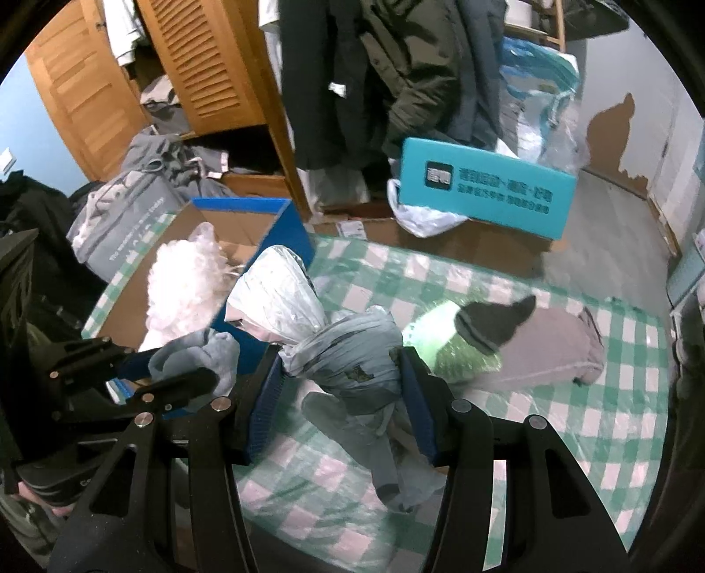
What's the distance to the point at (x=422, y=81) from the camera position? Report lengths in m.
~0.359 meters
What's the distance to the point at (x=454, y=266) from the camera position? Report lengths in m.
~0.339 meters
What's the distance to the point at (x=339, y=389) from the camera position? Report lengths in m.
~0.106 meters
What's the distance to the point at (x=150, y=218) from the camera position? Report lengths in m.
~0.605 meters
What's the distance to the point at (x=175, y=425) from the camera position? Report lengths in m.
~0.066 meters
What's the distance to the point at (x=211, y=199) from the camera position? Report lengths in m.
~0.385 meters
